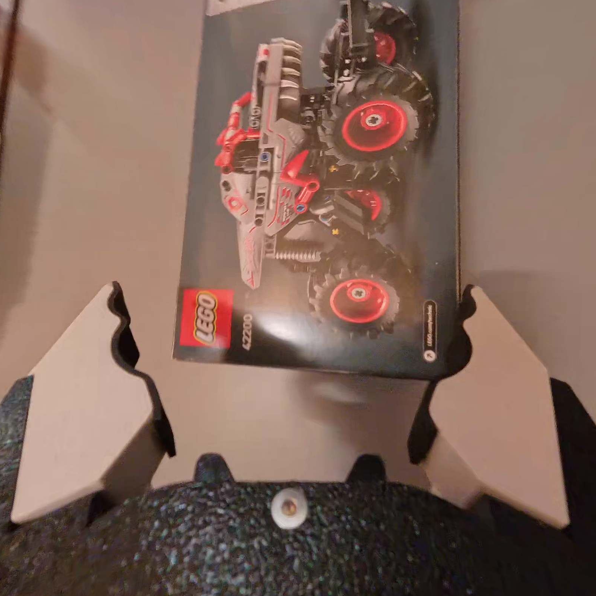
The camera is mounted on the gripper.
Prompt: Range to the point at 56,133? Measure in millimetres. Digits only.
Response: 322

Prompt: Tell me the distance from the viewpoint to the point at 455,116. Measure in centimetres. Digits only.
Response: 14.2

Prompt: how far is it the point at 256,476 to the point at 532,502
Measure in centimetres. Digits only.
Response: 21.7

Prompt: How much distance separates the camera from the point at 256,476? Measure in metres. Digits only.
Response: 0.231

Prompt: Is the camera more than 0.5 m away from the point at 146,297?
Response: no

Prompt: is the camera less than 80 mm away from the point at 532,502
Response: yes

